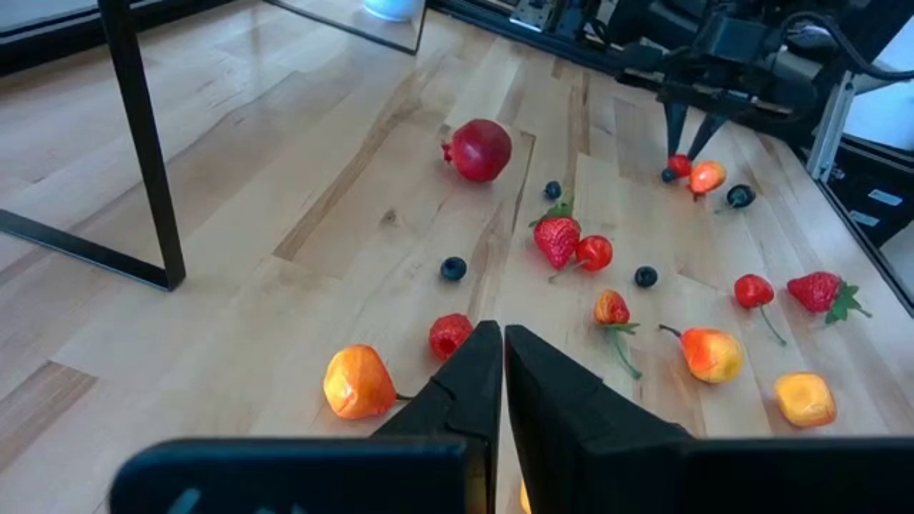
Does the hand's line of travel pass the pomegranate at (477,150) at a distance of 2.5cm or less?

yes

How much more must the gripper move forward for its fingers to be level with the pomegranate at (477,150)?

27.3cm

